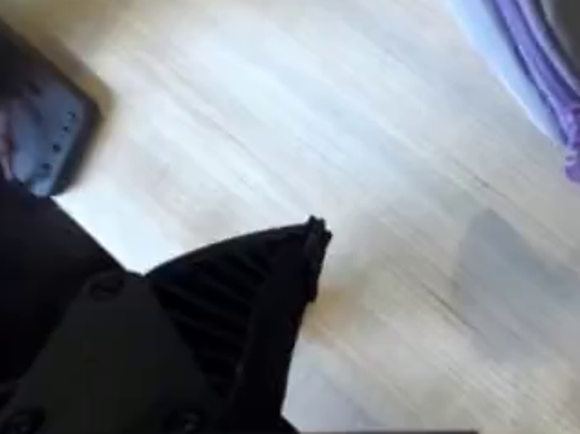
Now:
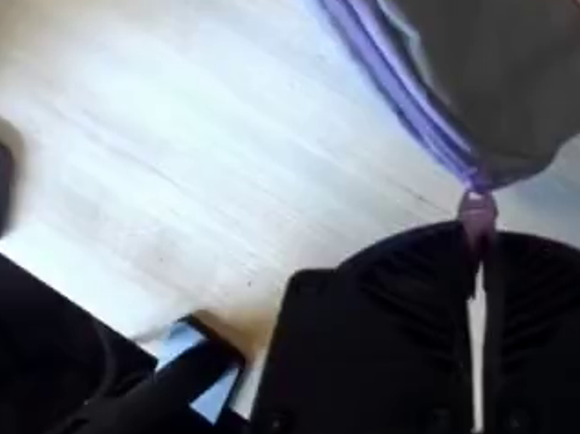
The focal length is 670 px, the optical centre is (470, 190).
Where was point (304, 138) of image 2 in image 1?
[385, 119]
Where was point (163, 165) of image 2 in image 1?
[243, 134]
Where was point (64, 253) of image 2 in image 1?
[124, 213]
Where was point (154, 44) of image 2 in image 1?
[262, 22]
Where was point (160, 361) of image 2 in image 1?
hidden
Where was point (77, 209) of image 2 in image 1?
[148, 170]
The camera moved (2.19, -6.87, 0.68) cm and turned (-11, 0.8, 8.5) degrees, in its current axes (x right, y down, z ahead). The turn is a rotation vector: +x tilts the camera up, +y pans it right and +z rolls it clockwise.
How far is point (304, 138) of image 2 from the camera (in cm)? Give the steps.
In image 1: (385, 119)
Lens distortion: small
Without the rotation = (385, 119) rotated by (11, -0.8, -8.5) degrees = (352, 0)
Shift in y = 0 - 138 = -138 px
Pixels from centre = 0 - 190 = -190 px
Depth = (focal length * move down - pixels from centre * move ahead) / shift = (670 * (-6.87) - (-190) * 0.68) / (-138) = (-4602.9 - (-129.2)) / (-138) = -4473.7 / (-138) = 32.4 cm
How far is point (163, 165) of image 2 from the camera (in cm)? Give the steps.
In image 1: (243, 134)
Lens distortion: small
Without the rotation = (243, 134) rotated by (11, -0.8, -8.5) degrees = (210, 37)
Shift in y = 37 - 165 = -128 px
Pixels from centre = 37 - 190 = -153 px
Depth = (focal length * move down - pixels from centre * move ahead) / shift = (670 * (-6.87) - (-153) * 0.68) / (-128) = (-4602.9 - (-104.04)) / (-128) = -4498.86 / (-128) = 35.1 cm
